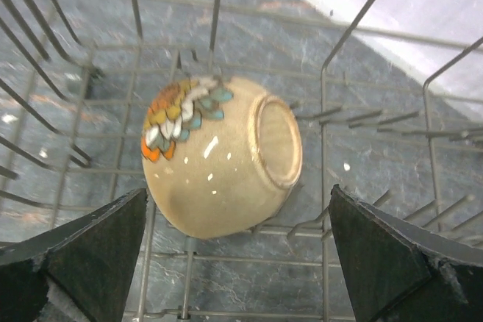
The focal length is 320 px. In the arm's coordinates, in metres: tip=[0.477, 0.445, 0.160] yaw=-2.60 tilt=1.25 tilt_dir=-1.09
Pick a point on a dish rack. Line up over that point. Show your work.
Dish rack: at (16, 136)
Going straight down, the gripper lands at: (227, 209)
Offset right in the image ≈ -0.170 m
Offset up in the image ≈ 0.077 m
Image right, in the arm's axes = (cos(yaw), sin(yaw)) = (cos(-2.60), sin(-2.60)) = (-0.857, -0.516)
Image up, in the arm's axes = (-sin(yaw), cos(yaw)) = (0.516, -0.857)
Move = offset right × image right + offset up × image up = -0.170 × (-0.857, -0.516) + 0.077 × (0.516, -0.857) = (0.185, 0.022) m
Target = tip + move = (0.477, 0.445) + (0.185, 0.022) = (0.662, 0.467) m
Length of the move = √(0.185² + 0.022²) = 0.186 m
Already lined up (within 0.02 m)? 0.186 ≥ 0.02, so no
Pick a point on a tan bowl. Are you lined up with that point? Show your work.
Tan bowl: at (222, 140)
Going straight down, the gripper lands at: (227, 209)
Offset right in the image ≈ -0.007 m
Offset up in the image ≈ 0.033 m
Image right, in the arm's axes = (cos(yaw), sin(yaw)) = (cos(-2.60), sin(-2.60)) = (-0.857, -0.516)
Image up, in the arm's axes = (-sin(yaw), cos(yaw)) = (0.516, -0.857)
Move = offset right × image right + offset up × image up = -0.007 × (-0.857, -0.516) + 0.033 × (0.516, -0.857) = (0.023, -0.025) m
Target = tip + move = (0.477, 0.445) + (0.023, -0.025) = (0.500, 0.420) m
Length of the move = √(0.023² + (-0.025)²) = 0.034 m
Lined up (within 0.02 m)? 0.034 ≥ 0.02, so no
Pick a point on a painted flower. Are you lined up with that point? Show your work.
Painted flower: at (187, 102)
Going straight down, the gripper lands at: (227, 209)
Offset right in the image ≈ -0.027 m
Offset up in the image ≈ 0.057 m
Image right, in the arm's axes = (cos(yaw), sin(yaw)) = (cos(-2.60), sin(-2.60)) = (-0.857, -0.516)
Image up, in the arm's axes = (-sin(yaw), cos(yaw)) = (0.516, -0.857)
Move = offset right × image right + offset up × image up = -0.027 × (-0.857, -0.516) + 0.057 × (0.516, -0.857) = (0.053, -0.035) m
Target = tip + move = (0.477, 0.445) + (0.053, -0.035) = (0.530, 0.410) m
Length of the move = √(0.053² + (-0.035)²) = 0.064 m
Lined up (within 0.02 m)? 0.064 ≥ 0.02, so no
